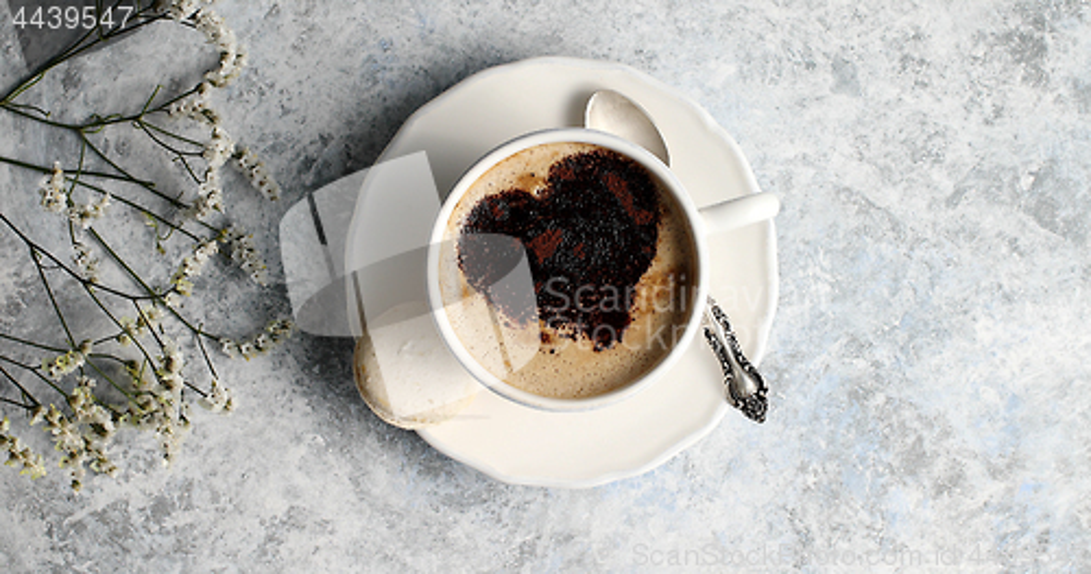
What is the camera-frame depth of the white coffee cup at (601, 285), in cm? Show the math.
Edges: (438, 214), (776, 214)
Real size parallel to the image plane: about 11.7 cm
Size in pixels = 776 - 438 = 338 px
Focal length: about 1870 px
Distance from the camera = focal length * real size / size in pixels = 1870 * 11.7 / 338 = 64.7 cm
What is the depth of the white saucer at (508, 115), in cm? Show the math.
Edges: (578, 58), (578, 488)
Real size parallel to the image plane: about 15.9 cm
Size in pixels = 488 - 58 = 430 px
Distance from the camera = focal length * real size / size in pixels = 1870 * 15.9 / 430 = 69.1 cm
